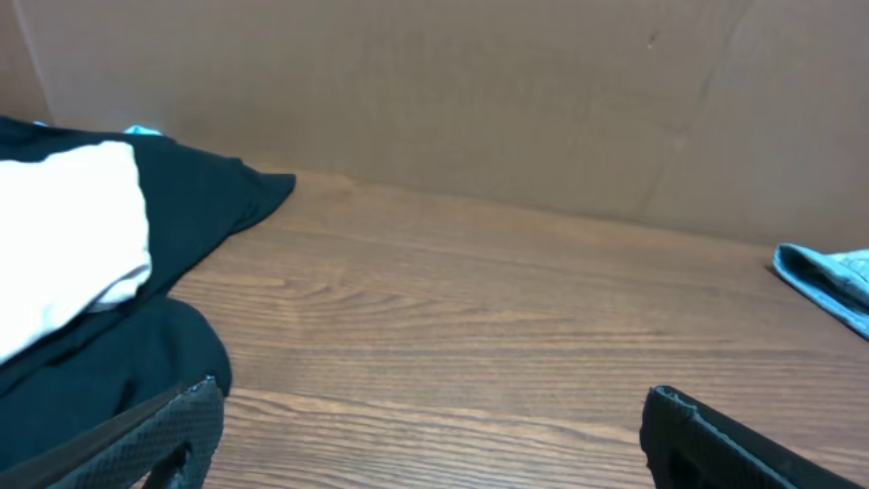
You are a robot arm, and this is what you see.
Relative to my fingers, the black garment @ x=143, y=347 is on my left.
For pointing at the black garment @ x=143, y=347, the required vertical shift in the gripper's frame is down.
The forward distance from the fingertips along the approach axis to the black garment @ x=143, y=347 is 0.154 meters.
